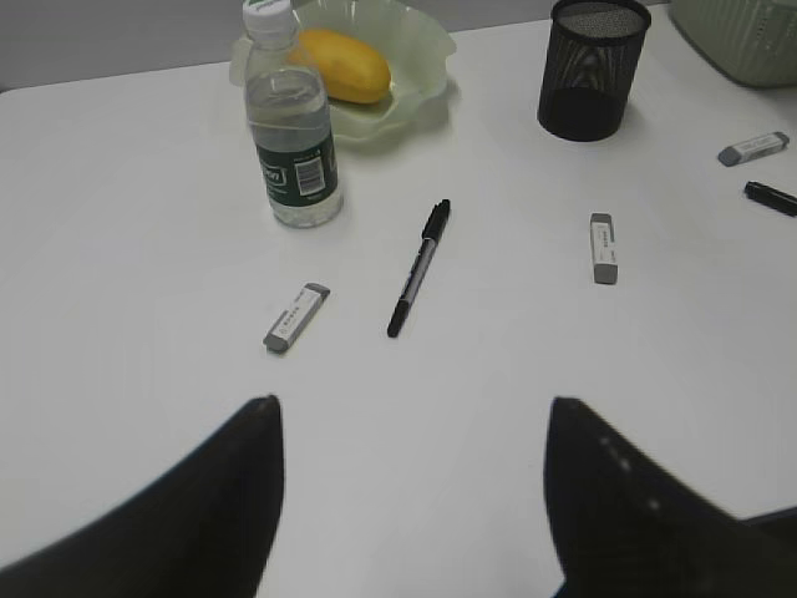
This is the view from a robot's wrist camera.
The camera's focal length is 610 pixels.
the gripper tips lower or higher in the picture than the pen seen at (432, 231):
Lower
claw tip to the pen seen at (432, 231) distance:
36.5 centimeters
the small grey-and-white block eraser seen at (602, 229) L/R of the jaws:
Right
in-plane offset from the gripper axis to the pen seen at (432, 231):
Right by 2.2 centimeters and down by 6.6 centimeters
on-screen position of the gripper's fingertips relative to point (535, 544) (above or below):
Above
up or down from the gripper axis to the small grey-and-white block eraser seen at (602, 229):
Down
